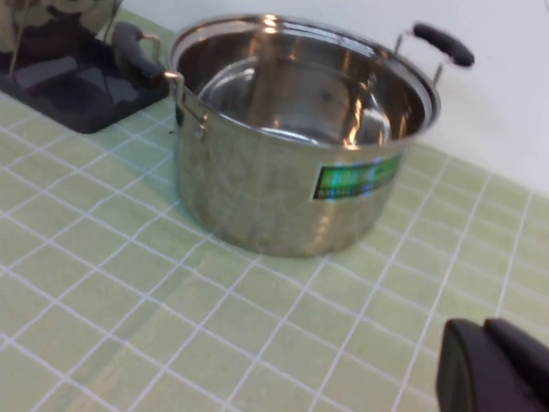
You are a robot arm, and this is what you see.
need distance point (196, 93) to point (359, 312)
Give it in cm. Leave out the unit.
24.1
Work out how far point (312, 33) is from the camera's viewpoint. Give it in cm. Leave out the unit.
52.0
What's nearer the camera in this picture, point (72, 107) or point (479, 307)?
point (479, 307)
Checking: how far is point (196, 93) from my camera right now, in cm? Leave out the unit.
47.4
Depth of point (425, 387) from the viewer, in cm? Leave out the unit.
37.6
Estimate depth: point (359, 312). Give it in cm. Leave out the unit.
41.6
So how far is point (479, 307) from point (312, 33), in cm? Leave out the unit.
30.3
